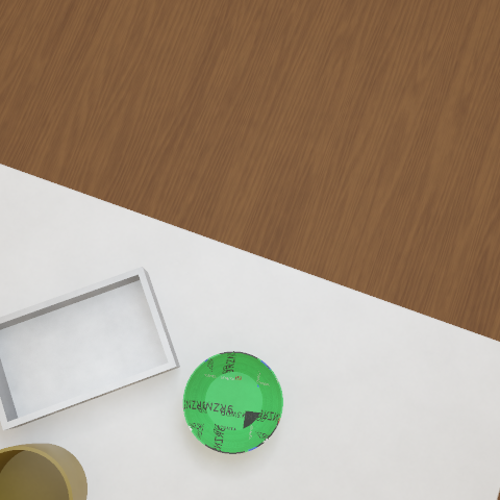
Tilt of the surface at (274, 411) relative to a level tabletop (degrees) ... 59
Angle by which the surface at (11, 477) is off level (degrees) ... 0
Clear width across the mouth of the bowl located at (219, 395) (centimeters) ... 12.9
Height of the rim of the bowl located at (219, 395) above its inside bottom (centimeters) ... 4.0
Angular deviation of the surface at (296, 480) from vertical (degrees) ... 90
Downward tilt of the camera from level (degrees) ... 80
